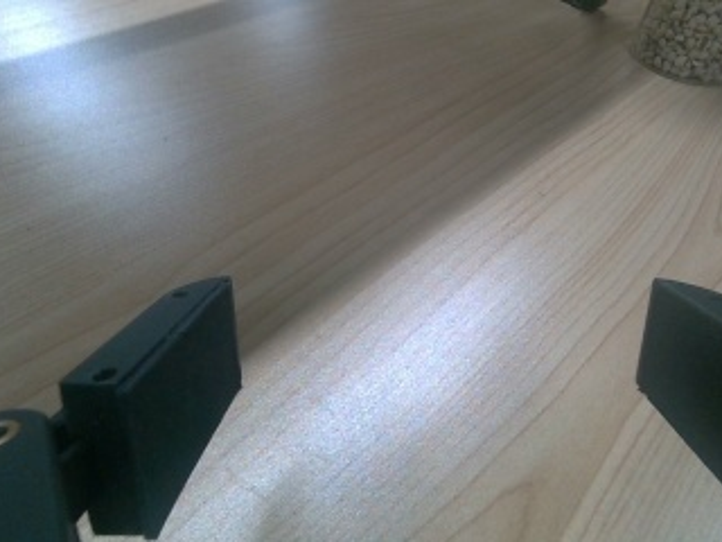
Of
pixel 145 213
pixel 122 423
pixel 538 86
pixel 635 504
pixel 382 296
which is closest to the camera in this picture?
pixel 122 423

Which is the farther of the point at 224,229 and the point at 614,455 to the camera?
the point at 224,229

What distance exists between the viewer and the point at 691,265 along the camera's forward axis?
17.8cm

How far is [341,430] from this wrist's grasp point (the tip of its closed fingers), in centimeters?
5.2

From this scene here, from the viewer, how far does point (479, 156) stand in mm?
217

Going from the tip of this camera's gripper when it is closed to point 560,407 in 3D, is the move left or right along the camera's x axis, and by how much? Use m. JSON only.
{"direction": "right", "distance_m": 0.042}

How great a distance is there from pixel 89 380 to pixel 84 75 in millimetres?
241

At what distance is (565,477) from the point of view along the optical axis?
0.429ft

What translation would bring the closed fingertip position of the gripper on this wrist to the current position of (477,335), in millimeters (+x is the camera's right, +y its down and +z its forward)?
(20, 14, 47)

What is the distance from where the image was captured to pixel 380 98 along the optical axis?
0.806 feet

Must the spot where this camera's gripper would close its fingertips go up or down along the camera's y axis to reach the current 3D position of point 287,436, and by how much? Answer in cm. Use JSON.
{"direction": "down", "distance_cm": 3.9}

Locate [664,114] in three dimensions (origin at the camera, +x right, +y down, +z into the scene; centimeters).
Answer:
(15.8, -8.2, 24.3)

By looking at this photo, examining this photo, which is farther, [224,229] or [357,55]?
[357,55]

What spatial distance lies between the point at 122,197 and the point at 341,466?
136 mm

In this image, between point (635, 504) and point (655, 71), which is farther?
point (655, 71)

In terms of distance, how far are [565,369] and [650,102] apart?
0.18m

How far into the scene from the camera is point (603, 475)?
0.13 metres

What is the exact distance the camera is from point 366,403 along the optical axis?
0.14 m

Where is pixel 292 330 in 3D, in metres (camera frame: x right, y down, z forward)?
(-0.022, 0.019, 0.160)

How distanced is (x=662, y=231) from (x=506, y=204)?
0.06 meters

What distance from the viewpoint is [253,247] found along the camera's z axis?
0.600 ft

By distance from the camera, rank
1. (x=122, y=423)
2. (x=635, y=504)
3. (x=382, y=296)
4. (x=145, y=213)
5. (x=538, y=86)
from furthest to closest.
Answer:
(x=538, y=86)
(x=145, y=213)
(x=382, y=296)
(x=635, y=504)
(x=122, y=423)

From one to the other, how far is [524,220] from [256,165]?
4.48 inches

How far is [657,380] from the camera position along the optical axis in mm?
89

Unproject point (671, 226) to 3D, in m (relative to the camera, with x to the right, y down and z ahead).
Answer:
(0.127, -0.018, 0.191)

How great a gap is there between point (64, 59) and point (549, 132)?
24.8 centimetres

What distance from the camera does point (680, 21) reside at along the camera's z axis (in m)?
0.25
